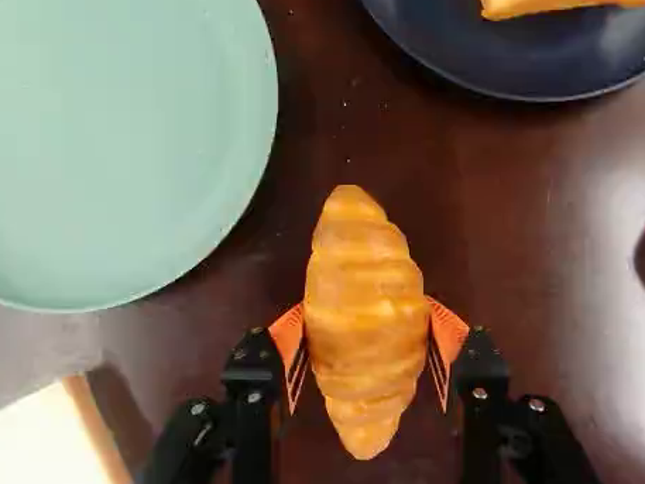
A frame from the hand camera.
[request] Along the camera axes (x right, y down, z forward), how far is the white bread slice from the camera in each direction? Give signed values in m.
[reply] (-0.202, 0.127, 0.195)
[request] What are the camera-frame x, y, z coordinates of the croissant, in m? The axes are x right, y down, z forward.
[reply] (-0.003, 0.017, 0.149)
